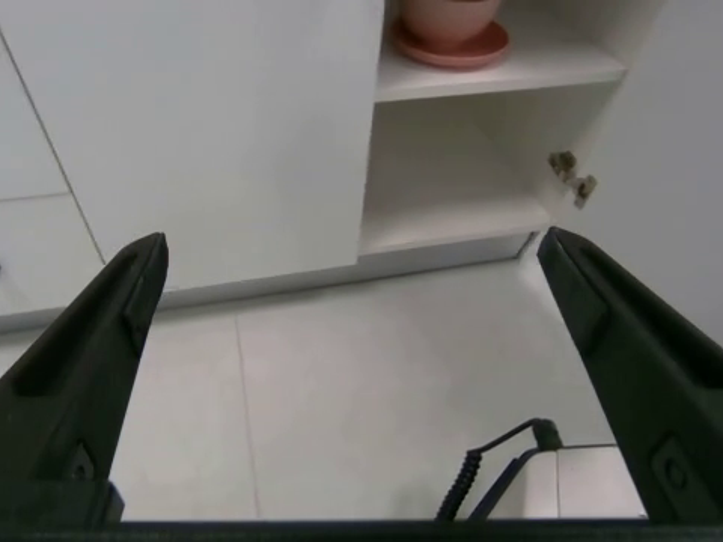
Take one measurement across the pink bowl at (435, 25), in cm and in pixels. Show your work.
Real size ~ 11.0 cm
Edges: (405, 25), (487, 25)
Size in the image = 487 - 405 = 82 px
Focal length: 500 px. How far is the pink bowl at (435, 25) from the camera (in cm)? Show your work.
Distance = focal length * real size / size in the image = 500 * 11.0 / 82 = 67.1 cm
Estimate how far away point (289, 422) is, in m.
0.768
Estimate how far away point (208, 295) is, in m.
0.891
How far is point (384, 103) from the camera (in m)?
1.103
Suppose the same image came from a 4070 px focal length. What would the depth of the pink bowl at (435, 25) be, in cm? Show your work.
Distance = focal length * real size / size in the image = 4070 * 11.0 / 82 = 546.0 cm
